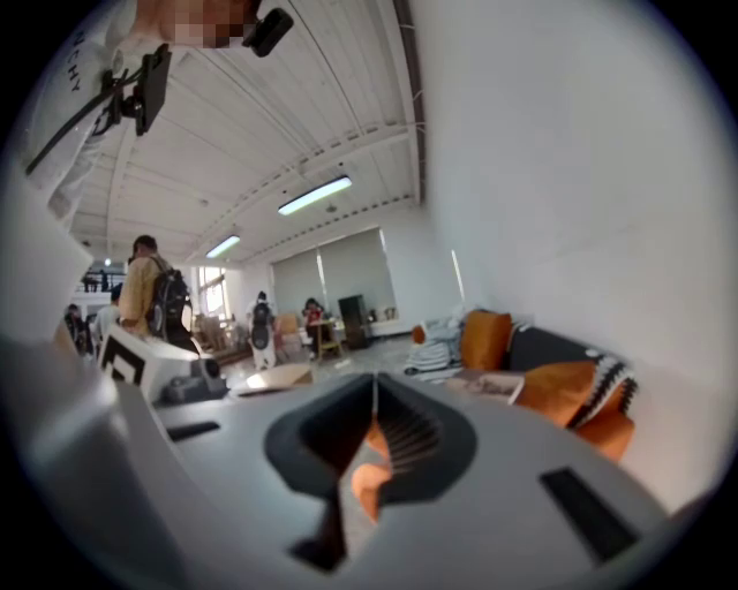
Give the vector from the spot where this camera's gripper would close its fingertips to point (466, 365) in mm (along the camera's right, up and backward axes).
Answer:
(597, -414, -865)

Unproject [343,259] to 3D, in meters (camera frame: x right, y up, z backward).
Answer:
(-0.719, 0.776, -4.079)

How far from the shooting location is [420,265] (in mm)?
3494

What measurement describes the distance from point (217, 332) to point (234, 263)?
2.09m

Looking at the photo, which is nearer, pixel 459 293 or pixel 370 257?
pixel 459 293

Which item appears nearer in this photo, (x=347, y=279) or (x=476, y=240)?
(x=476, y=240)

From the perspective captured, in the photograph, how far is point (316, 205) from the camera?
3108mm

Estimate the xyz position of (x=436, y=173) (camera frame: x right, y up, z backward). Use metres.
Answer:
(0.796, 1.494, -1.859)

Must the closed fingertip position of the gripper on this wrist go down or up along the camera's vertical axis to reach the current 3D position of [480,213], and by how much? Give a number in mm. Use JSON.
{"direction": "up", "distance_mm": 595}

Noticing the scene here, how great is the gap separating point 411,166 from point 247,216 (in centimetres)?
305.2

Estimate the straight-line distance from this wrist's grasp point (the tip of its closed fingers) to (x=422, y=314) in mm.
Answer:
3582

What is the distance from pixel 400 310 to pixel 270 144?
3.53 m

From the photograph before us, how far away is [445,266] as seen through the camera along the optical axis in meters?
2.95

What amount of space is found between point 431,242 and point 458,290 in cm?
146.2

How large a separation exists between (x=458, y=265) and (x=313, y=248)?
11.571 ft

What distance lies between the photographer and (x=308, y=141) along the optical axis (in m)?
1.61

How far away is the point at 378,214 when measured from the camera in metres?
3.73

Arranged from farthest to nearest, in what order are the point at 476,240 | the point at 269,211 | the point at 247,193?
the point at 269,211 > the point at 247,193 > the point at 476,240

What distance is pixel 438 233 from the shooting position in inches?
111.28

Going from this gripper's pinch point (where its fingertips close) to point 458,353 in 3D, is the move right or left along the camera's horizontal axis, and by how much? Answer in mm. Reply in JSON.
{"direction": "right", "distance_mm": 594}

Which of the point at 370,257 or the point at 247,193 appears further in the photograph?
the point at 370,257

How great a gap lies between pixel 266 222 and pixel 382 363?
3544 millimetres

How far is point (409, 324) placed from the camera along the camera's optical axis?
11.820 feet

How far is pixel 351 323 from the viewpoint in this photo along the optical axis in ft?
11.38

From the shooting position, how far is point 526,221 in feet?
1.85

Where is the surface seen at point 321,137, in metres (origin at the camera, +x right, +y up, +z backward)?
(-0.616, 1.837, -1.609)

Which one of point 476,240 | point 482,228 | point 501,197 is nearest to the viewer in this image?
point 501,197
